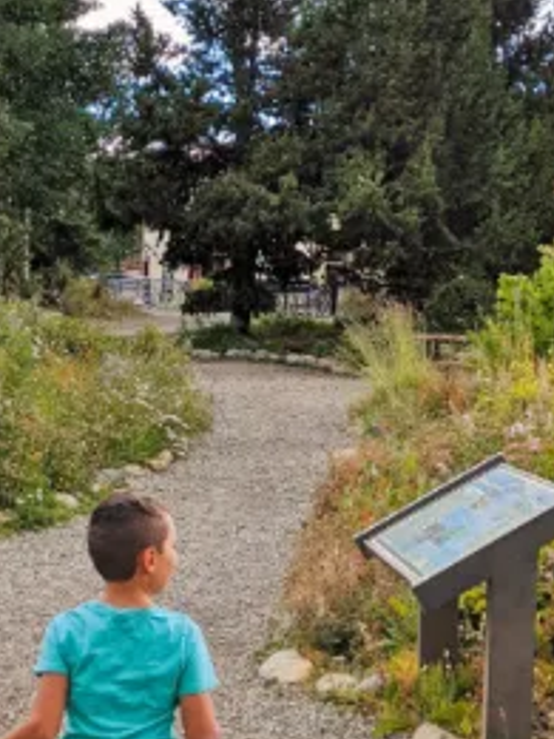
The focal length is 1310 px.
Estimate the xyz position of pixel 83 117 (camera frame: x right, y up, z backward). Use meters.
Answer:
(-4.05, 5.25, -27.30)

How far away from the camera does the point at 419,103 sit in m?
22.0

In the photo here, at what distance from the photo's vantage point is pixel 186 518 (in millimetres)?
9781

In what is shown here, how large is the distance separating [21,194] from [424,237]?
8.08 m

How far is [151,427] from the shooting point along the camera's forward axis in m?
12.0

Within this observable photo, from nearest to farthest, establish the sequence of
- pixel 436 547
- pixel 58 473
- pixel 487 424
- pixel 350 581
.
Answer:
1. pixel 436 547
2. pixel 350 581
3. pixel 487 424
4. pixel 58 473

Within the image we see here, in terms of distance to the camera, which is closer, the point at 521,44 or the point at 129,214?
the point at 129,214

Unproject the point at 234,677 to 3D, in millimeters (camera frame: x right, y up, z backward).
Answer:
(-206, -1476, -6259)

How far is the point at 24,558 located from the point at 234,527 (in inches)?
68.3

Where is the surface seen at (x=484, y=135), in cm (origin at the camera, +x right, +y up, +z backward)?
(395, 448, -2530)

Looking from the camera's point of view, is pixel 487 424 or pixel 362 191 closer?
pixel 487 424

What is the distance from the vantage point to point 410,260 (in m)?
21.7

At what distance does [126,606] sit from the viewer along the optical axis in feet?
9.75

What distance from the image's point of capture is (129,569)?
2925 mm

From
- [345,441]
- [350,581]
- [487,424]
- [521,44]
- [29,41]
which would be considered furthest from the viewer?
[521,44]

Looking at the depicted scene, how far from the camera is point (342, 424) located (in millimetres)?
13949

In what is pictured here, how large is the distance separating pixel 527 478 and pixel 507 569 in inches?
20.3

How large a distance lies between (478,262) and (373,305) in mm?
2095

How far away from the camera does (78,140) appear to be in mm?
26594

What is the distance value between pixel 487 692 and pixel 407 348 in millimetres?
9582

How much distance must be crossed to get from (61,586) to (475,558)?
13.3 feet

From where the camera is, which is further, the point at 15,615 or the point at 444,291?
the point at 444,291

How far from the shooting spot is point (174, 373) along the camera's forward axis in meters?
14.3
